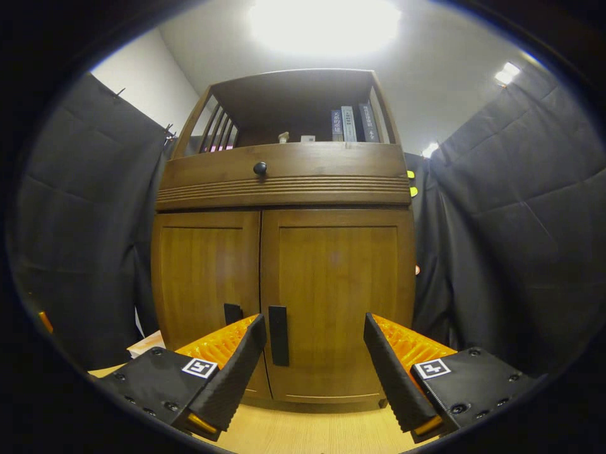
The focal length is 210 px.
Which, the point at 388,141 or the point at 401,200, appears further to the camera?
the point at 388,141

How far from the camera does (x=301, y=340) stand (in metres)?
0.32

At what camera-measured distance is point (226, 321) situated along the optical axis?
29.9 centimetres

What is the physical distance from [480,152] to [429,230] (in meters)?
0.65

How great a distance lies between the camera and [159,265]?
0.36 meters

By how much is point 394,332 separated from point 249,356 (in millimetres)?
96

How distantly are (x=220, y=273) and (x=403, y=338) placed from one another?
0.33 m

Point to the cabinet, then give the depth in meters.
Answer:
(284, 183), 0.371 meters

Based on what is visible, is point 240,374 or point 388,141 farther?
point 388,141

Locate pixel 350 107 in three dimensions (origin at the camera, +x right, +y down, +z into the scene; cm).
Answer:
(15.3, -46.5, 57.1)

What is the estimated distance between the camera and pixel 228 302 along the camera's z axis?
13.38 inches

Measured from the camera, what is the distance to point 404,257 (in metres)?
0.32

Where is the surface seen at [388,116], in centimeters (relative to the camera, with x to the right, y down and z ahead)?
(20.7, -31.6, 40.9)

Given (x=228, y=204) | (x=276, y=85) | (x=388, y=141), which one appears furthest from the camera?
(x=276, y=85)

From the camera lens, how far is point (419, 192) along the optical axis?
1.20m

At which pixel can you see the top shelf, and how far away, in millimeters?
(307, 111), 710 millimeters

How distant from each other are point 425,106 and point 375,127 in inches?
56.91

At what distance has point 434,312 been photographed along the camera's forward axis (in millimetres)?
956

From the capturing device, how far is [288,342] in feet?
1.04
